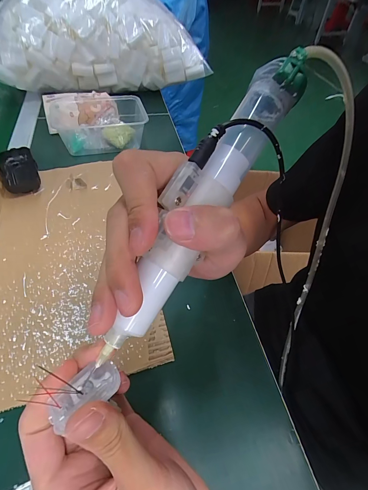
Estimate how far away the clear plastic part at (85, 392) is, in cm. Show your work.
Edges: (49, 421), (118, 369)
Actual size ≈ 4.5 cm
Apparent size = sqrt((118 - 49)^2 + (421 - 369)^2) = 86 px
Focal length ≈ 270 px
Depth = focal length * actual size / apparent size = 270 * 4.5 / 86 = 14.1 cm
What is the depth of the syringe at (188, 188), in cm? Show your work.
Edges: (298, 47), (96, 364)
Actual size ≈ 20.3 cm
Apparent size = sqrt((298 - 96)^2 + (364 - 47)^2) = 376 px
Depth = focal length * actual size / apparent size = 270 * 20.3 / 376 = 14.6 cm
